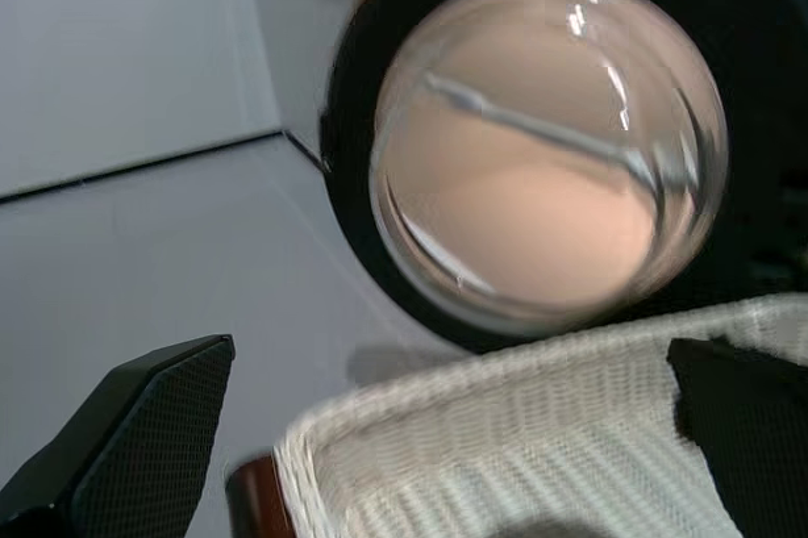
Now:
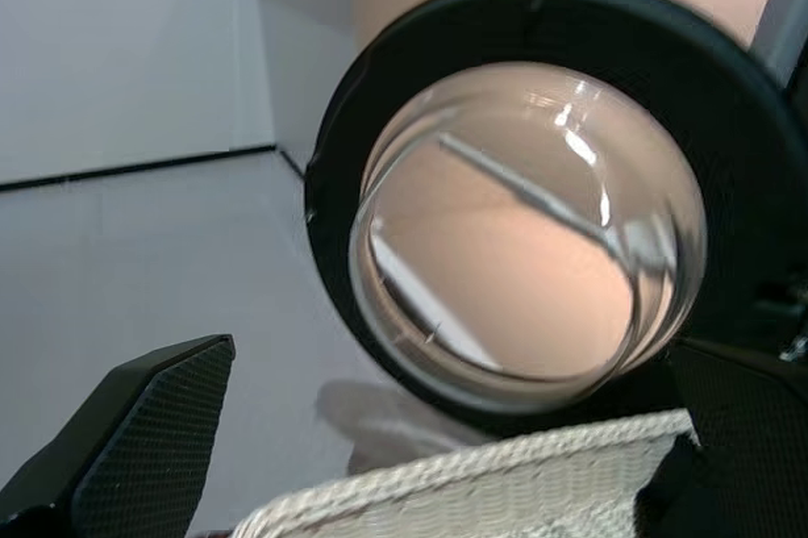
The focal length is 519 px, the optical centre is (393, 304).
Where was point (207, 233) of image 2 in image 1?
[223, 219]
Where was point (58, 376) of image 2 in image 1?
[95, 365]
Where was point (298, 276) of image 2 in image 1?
[317, 252]
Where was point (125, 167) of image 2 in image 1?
[137, 165]
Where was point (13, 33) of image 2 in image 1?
[18, 41]
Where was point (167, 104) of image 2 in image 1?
[172, 98]
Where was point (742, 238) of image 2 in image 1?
[767, 129]
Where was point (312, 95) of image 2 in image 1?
[314, 71]
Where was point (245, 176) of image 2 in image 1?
[255, 163]
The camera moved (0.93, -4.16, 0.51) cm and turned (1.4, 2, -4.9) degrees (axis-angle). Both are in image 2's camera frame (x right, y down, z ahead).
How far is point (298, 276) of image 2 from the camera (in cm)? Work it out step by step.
Same point in image 1: (317, 252)
Lens distortion: small
Without the rotation = (317, 252) rotated by (-1.4, -2, 4.9) degrees = (303, 257)
Disparity in y = 257 - 276 = -19 px
Pixels from centre = 257 - 304 = -47 px
Depth = (focal length * move down - pixels from centre * move ahead) / disparity = (519 * (-4.16) - (-47) * 0.51) / (-19) = (-2159.04 - (-23.97)) / (-19) = -2135.07 / (-19) = 112.4 cm
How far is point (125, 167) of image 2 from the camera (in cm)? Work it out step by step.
Same point in image 1: (137, 165)
Lens distortion: small
Without the rotation = (137, 165) rotated by (-1.4, -2, 4.9) degrees = (128, 154)
Disparity in y = 154 - 167 = -13 px
Pixels from centre = 154 - 304 = -150 px
Depth = (focal length * move down - pixels from centre * move ahead) / disparity = (519 * (-4.16) - (-150) * 0.51) / (-13) = (-2159.04 - (-76.5)) / (-13) = -2082.54 / (-13) = 160.2 cm
